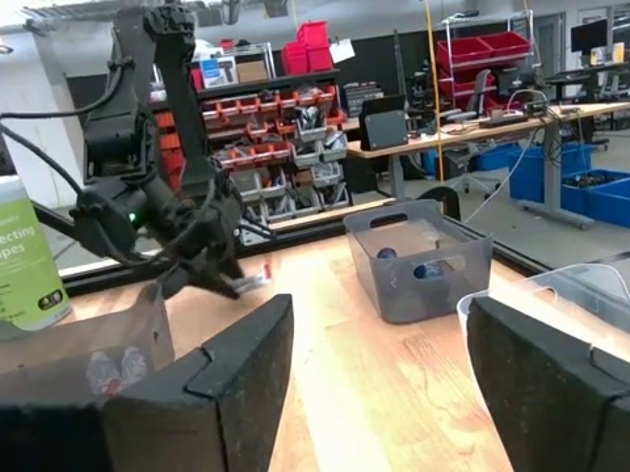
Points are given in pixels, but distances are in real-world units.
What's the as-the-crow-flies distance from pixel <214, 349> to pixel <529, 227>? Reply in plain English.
Around 3.07 metres.
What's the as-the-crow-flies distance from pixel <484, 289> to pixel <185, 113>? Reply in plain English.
Around 0.51 metres.
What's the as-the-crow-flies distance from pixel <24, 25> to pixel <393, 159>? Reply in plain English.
Around 3.44 metres.
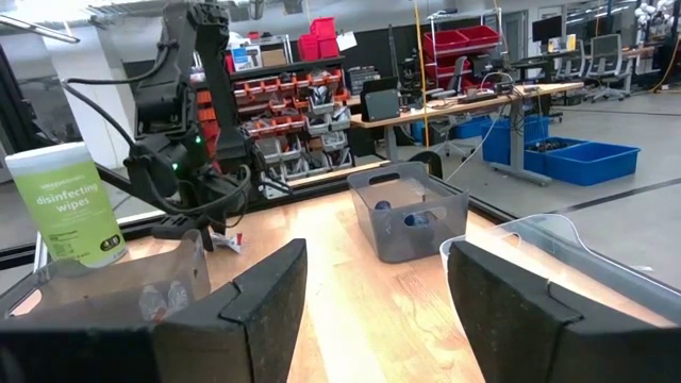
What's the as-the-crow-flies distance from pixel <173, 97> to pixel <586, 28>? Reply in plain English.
Around 5.28 metres.
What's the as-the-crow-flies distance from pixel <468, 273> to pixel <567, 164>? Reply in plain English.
Around 3.03 metres.
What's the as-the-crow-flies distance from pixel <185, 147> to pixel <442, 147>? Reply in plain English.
Around 3.30 metres.
